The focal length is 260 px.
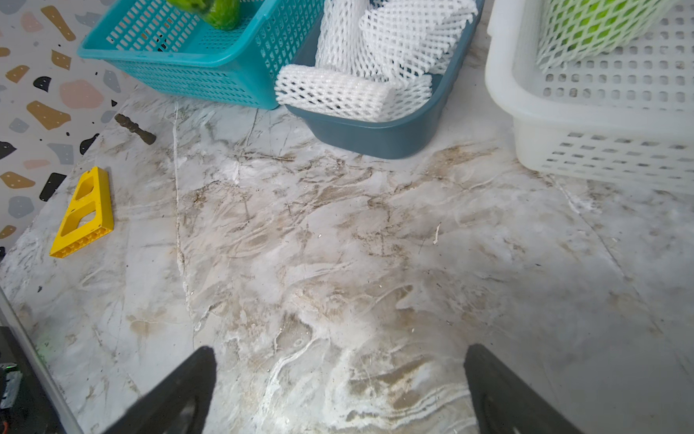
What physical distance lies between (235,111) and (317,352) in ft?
1.06

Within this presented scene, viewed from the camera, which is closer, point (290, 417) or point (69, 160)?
point (290, 417)

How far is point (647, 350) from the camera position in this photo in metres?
0.17

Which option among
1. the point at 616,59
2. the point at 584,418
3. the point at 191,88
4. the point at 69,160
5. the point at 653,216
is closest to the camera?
the point at 584,418

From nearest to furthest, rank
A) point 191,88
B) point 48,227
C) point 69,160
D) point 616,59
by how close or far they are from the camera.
1. point 616,59
2. point 191,88
3. point 48,227
4. point 69,160

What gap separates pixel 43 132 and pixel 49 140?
1.4cm

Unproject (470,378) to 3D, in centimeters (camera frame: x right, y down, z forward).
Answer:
(4.4, 5.3, 9.6)

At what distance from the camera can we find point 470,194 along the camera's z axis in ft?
0.77

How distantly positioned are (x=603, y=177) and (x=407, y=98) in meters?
0.16

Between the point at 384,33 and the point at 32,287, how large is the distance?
22.31 inches

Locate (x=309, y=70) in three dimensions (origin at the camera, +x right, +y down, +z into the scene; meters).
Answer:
(-0.034, -0.124, 0.234)

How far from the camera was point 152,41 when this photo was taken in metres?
0.44

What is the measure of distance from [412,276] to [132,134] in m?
0.50

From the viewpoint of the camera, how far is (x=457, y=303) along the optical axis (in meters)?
0.21

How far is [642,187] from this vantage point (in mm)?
199

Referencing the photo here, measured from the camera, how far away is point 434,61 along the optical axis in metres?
0.24

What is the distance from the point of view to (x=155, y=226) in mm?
339

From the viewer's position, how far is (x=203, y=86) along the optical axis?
1.125ft

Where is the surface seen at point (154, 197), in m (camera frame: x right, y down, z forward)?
(-0.269, -0.026, 0.361)

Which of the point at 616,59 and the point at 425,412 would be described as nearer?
the point at 425,412

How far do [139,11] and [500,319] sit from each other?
24.96 inches

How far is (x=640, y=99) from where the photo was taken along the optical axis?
0.22m
